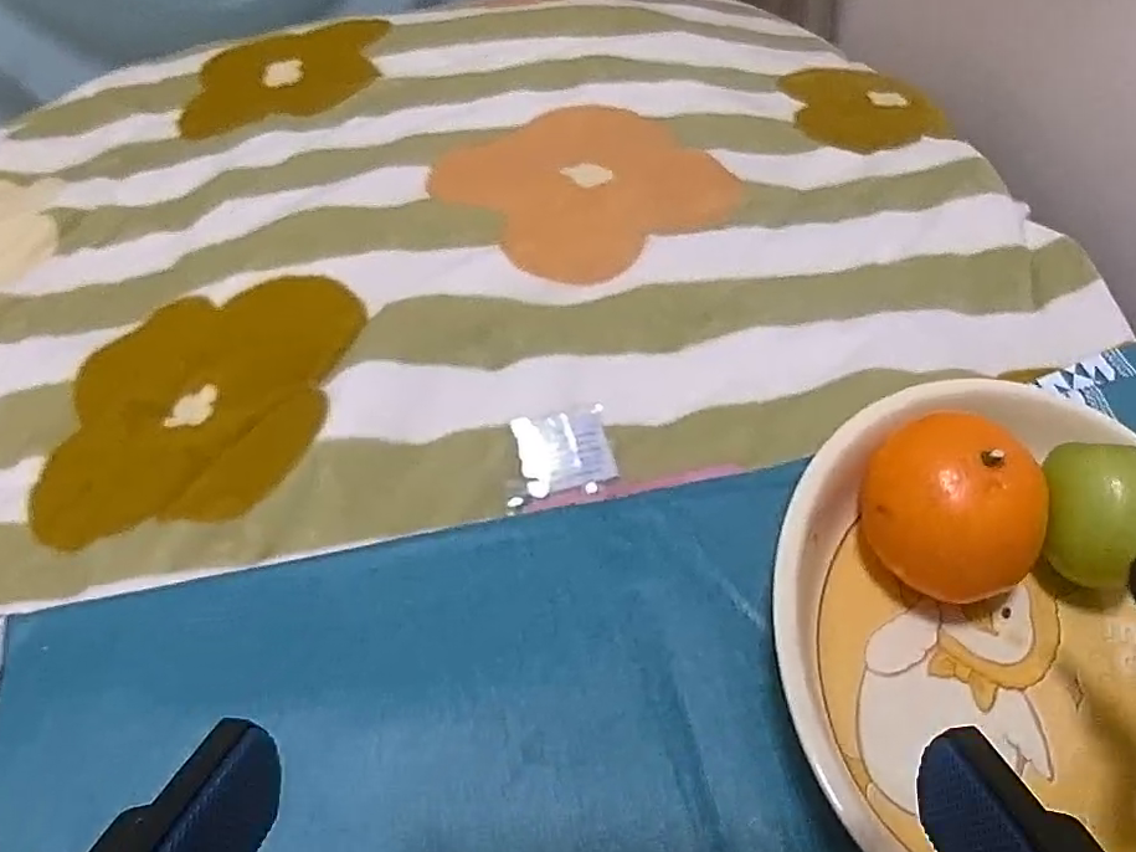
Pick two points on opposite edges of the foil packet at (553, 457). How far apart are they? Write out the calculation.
Actual span ≈ 6.0 cm
Edge pixels: (519, 462), (611, 451)
Span in the image = √((611 − 519)² + (462 − 451)²) = 93 px
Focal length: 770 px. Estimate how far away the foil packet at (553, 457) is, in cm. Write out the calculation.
Distance = focal length × actual span ÷ span in the image = 770 × 6.0 ÷ 93 = 49.7 cm
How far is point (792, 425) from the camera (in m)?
0.523
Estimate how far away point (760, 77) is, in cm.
82.5
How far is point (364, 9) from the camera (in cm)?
110.5
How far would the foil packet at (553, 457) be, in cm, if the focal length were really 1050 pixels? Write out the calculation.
Distance = focal length × actual span ÷ span in the image = 1050 × 6.0 ÷ 93 = 67.7 cm
